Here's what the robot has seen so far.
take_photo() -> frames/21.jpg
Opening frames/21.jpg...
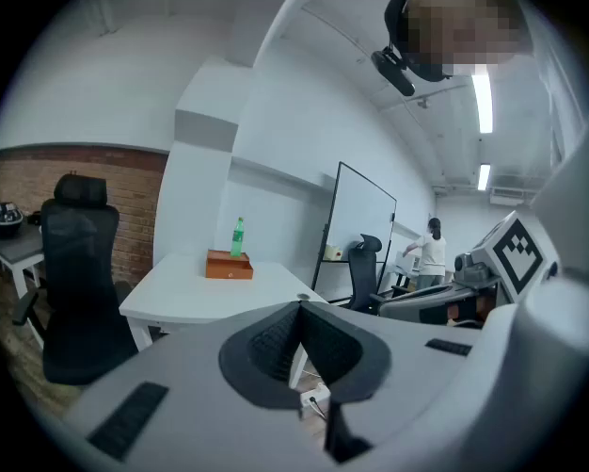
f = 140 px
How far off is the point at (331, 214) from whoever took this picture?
1.17 meters
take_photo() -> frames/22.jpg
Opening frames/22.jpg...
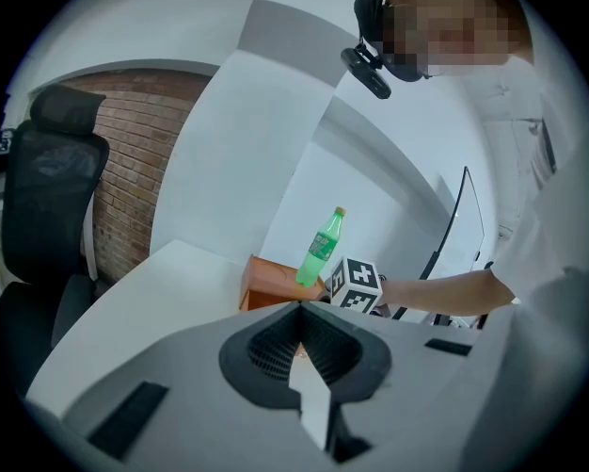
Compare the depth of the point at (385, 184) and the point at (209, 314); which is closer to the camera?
the point at (209, 314)
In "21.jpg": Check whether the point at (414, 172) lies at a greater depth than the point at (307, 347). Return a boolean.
true
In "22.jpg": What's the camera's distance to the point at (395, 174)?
0.70 meters
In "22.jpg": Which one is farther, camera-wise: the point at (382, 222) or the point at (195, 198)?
the point at (382, 222)
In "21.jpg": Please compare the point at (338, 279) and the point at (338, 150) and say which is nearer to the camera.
the point at (338, 150)
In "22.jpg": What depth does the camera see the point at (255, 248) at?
0.48 meters
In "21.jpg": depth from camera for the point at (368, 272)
1.33 meters
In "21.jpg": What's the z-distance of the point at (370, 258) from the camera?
1.39 meters
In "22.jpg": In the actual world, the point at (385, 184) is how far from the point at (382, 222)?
0.23 meters
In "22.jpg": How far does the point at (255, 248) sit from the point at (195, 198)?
0.26 meters
